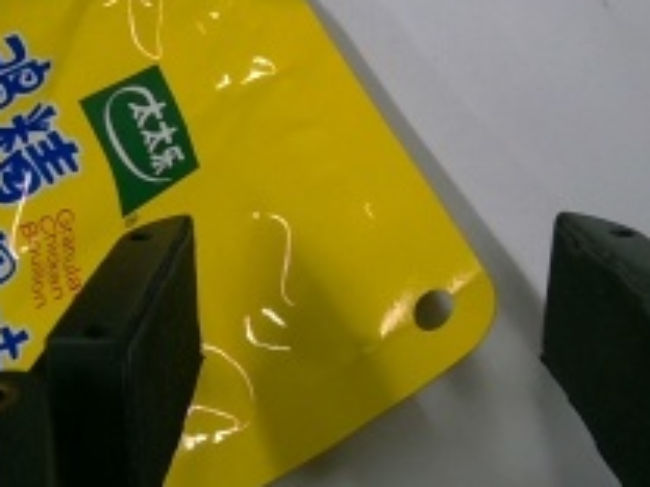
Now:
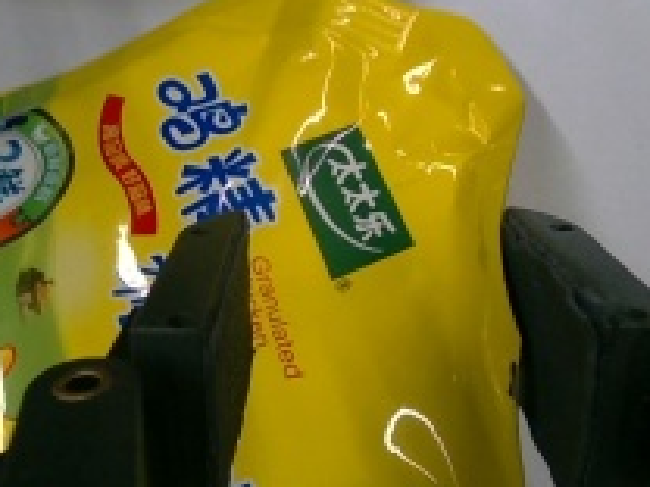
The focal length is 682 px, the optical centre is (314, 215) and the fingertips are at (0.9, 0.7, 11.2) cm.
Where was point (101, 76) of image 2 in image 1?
out of view
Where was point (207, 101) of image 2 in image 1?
[16, 63]
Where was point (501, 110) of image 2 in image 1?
[298, 35]
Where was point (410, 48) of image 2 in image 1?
out of view
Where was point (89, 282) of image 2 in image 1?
out of view
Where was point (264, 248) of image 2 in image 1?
[69, 200]
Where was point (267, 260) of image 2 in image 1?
[70, 211]
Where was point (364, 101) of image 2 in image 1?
[161, 42]
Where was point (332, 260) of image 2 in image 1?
[126, 199]
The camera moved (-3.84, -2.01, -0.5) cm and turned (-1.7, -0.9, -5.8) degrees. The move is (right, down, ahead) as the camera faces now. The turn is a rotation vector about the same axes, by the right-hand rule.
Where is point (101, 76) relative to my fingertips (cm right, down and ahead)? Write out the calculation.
Match in image 1: out of view, so can't triangulate
Depth by eye ~ 17.5 cm
Right of the camera = (x - centre x) * depth / focal length = (101 - 314) * 17.5 / 682 = -5.5 cm
Down from the camera = (y - centre y) * depth / focal length = (76 - 215) * 17.5 / 682 = -3.6 cm
From the fingertips = (right, down, depth) - fingertips = (-5.5, -3.6, 17.5) - (0.9, 0.7, 11.2) = (-6.4, -4.3, 6.3) cm
Between the fingers? no
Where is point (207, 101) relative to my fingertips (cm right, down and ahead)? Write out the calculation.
Match in image 1: (16, 63)
Lens distortion: small
With the camera's turn undone = (16, 63) rotated by (1.7, 0.9, 5.8) degrees = (44, 14)
Shift in x = 44 - 207 = -163 px
Pixels from centre = 44 - 314 = -270 px
Depth = (focal length * move right - pixels from centre * move ahead) / shift = (682 * (-3.84) - (-270) * (-0.5)) / (-163) = (-2618.88 - 135) / (-163) = -2753.88 / (-163) = 16.9 cm
Right of the camera = (x - centre x) * depth / focal length = (207 - 314) * 16.9 / 682 = -2.7 cm
Down from the camera = (y - centre y) * depth / focal length = (101 - 215) * 16.9 / 682 = -2.8 cm
From the fingertips = (right, down, depth) - fingertips = (-2.7, -2.8, 16.9) - (0.9, 0.7, 11.2) = (-3.6, -3.5, 5.7) cm
Between the fingers? no
